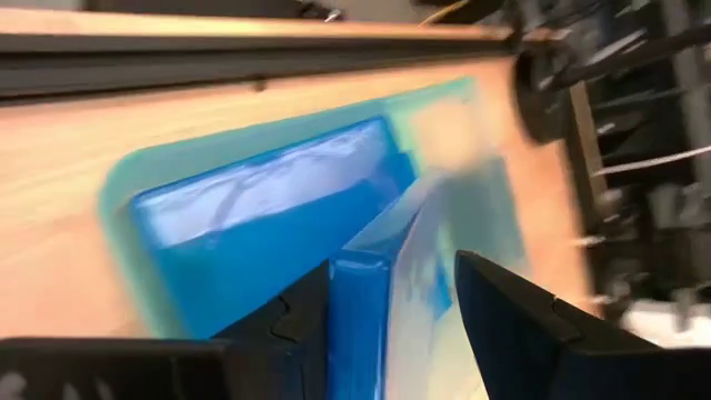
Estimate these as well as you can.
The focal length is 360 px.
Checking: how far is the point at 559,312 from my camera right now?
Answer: 0.065 m
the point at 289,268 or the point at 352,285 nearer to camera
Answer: the point at 352,285
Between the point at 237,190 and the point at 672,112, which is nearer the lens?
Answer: the point at 237,190
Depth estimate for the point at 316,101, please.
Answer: 0.252 m
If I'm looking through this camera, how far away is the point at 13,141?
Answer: 0.142 m
